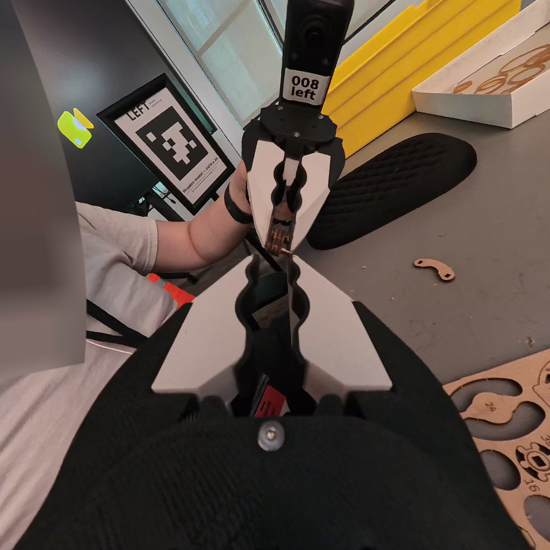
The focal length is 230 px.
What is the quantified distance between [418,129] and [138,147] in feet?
2.100

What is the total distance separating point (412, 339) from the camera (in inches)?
5.98

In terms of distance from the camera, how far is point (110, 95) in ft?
3.570

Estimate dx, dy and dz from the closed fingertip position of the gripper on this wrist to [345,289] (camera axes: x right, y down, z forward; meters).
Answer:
(0.067, 0.027, 0.061)

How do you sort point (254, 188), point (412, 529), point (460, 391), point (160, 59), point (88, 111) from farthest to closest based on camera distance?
1. point (88, 111)
2. point (160, 59)
3. point (254, 188)
4. point (460, 391)
5. point (412, 529)

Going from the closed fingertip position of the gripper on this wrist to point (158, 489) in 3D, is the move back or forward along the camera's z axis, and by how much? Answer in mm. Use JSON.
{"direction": "back", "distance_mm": 110}

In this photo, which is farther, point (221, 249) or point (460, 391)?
point (221, 249)

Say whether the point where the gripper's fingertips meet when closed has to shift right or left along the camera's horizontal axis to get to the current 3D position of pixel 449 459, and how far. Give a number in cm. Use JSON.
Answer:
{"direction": "right", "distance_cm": 3.9}

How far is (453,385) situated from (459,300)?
57mm

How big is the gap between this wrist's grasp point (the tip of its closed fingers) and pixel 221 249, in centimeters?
30.5

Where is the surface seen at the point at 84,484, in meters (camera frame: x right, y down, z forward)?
(-0.038, 0.042, 0.046)

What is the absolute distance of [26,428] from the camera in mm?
191

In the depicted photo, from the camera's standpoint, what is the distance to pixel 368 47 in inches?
17.74

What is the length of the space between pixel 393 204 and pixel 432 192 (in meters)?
0.033

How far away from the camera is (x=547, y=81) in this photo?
0.642 feet

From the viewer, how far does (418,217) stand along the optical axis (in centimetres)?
21.8

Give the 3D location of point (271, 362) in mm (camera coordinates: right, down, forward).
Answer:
(-6, 142, 374)

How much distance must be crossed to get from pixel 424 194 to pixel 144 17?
2933 mm

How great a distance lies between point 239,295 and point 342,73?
0.584 m

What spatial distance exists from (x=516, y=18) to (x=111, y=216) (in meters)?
0.640

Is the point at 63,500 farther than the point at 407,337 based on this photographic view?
No

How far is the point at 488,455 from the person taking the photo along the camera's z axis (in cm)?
10.1

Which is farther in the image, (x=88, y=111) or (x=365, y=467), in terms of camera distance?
(x=88, y=111)

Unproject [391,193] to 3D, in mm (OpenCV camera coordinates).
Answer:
(120, -84, 236)

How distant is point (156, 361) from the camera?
0.231 ft

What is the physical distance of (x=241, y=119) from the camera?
7.951ft

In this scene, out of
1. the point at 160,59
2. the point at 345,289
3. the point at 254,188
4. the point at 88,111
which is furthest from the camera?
the point at 88,111
